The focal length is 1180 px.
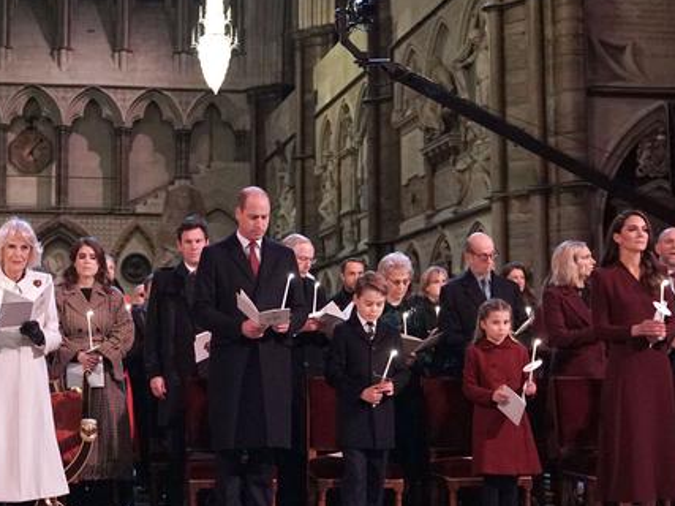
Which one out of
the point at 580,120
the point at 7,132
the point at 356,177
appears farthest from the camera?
the point at 7,132

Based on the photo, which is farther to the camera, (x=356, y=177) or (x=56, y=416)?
(x=356, y=177)

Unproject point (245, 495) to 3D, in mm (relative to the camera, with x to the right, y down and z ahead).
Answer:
(-513, 1358, 6526)

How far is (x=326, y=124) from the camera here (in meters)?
25.3

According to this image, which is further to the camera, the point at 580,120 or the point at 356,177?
the point at 356,177

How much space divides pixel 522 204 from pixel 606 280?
26.4 ft

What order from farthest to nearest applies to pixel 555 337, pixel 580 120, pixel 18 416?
pixel 580 120, pixel 555 337, pixel 18 416

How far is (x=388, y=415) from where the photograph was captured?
6.36 m

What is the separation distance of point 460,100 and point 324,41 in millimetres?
13479

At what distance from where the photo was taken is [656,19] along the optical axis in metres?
14.7

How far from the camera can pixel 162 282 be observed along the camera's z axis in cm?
730

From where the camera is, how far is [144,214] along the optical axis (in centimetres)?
3040

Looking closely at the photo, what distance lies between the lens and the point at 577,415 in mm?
7008

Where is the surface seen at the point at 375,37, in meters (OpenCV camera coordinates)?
(0.66, -3.76, 20.69)

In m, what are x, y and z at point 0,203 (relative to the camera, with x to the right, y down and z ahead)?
(-8.61, -1.28, 29.83)

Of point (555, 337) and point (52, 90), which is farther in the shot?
point (52, 90)

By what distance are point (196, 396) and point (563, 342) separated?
224cm

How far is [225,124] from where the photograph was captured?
3141 centimetres

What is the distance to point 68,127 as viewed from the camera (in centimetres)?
3030

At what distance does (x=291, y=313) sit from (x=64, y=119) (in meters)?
25.3

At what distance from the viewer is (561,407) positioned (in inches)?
276

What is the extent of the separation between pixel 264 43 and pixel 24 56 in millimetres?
6291

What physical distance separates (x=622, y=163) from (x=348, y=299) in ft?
24.4
